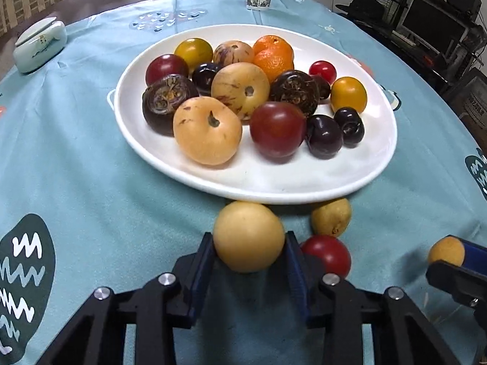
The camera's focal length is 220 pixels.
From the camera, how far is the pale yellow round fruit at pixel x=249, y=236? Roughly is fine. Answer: roughly 10 centimeters
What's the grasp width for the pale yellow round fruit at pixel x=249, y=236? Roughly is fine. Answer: roughly 4 centimeters
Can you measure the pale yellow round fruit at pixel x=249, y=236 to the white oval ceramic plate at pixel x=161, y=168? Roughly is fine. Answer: roughly 6 centimeters
